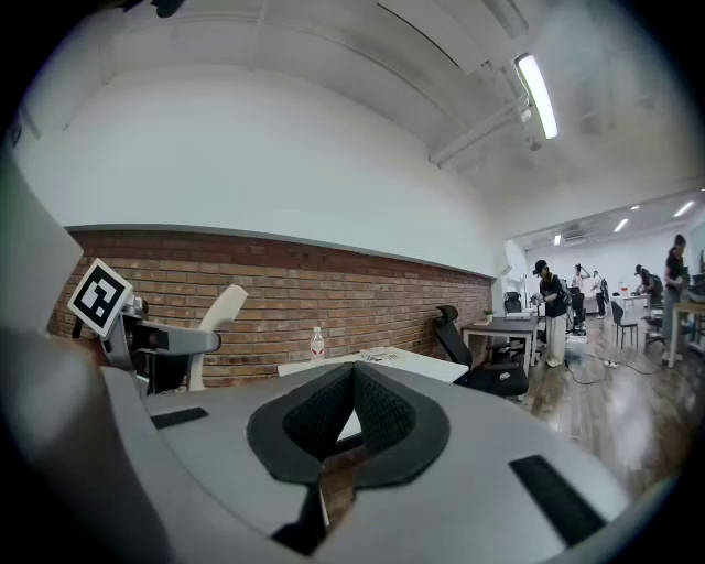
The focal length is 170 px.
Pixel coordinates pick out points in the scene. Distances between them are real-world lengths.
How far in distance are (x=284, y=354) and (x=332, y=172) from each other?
1.16 meters

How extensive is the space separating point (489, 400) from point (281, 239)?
960 millimetres

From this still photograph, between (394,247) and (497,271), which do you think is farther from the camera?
(497,271)

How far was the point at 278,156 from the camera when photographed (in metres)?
0.81

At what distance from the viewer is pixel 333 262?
107.0 cm

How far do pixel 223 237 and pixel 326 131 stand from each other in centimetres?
105.5

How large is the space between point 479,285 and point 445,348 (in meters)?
1.67

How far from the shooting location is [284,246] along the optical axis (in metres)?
0.93

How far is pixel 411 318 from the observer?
1.36m

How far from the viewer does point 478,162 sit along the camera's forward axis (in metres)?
1.91

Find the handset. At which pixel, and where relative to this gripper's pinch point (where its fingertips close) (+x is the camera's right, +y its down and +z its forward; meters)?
(217, 318), offset (-0.174, -0.003, 0.076)

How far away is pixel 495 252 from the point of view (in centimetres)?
244.2

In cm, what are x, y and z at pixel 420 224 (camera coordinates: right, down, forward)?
(58.2, -50.0, 136.2)

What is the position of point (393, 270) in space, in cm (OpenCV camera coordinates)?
(32.3, -8.7, 132.5)

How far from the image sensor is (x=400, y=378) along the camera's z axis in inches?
3.27

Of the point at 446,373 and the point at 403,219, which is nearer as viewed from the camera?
the point at 446,373

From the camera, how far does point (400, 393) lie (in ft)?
0.22

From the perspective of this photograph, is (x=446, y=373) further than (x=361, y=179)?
No
